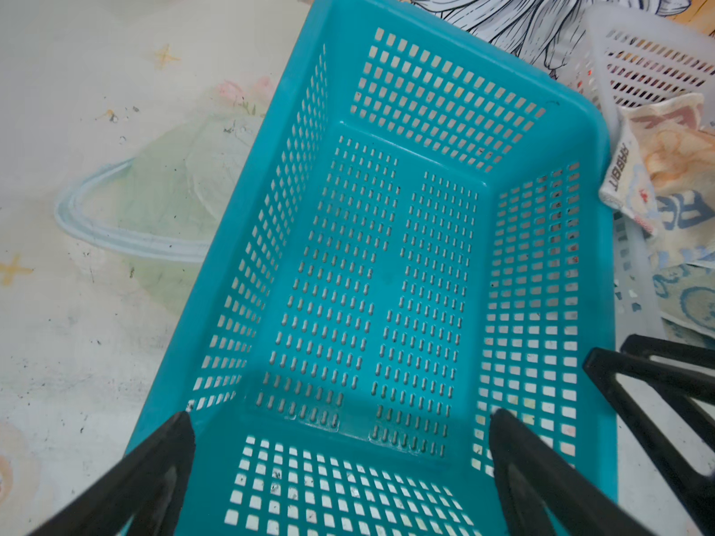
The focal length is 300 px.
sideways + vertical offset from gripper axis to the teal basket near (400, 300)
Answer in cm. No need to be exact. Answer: The gripper should go 6 cm to the right and 7 cm down.
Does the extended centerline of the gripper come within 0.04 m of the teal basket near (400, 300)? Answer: no
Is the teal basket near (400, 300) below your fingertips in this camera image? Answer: No.
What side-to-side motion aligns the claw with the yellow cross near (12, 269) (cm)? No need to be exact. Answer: 24 cm to the left, approximately.
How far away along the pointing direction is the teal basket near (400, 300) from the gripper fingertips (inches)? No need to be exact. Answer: Still 7 in.
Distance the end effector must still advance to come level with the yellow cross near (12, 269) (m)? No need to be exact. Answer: 0.14 m along the approach axis.
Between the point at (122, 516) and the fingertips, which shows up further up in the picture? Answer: In the picture, the fingertips appear further up.
